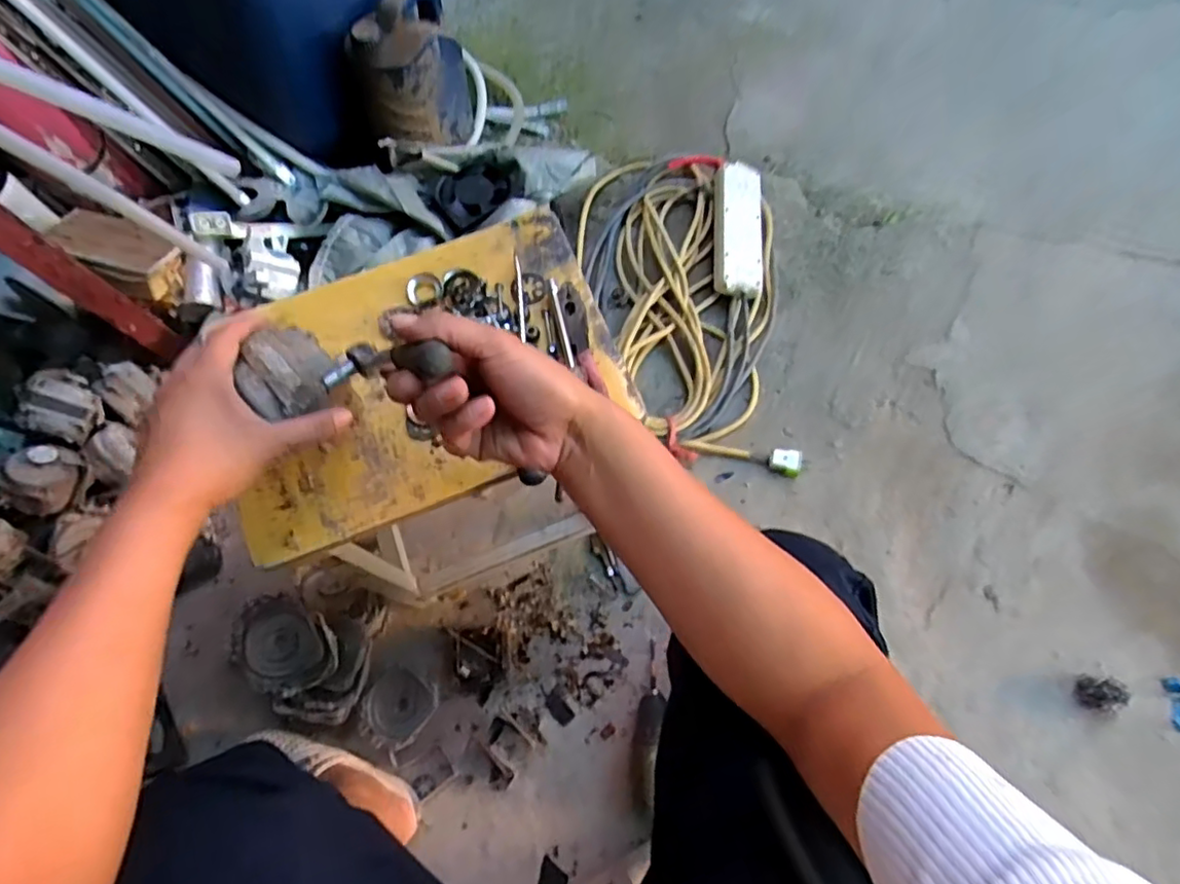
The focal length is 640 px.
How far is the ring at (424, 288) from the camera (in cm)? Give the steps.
Edge pixels: (405, 289), (442, 289)
Actual size ≈ 3.3 cm
Size in the image = 442 - 405 = 37 px
Depth = focal length × actual size / size in the image = 640 × 3.3 / 37 = 57.1 cm
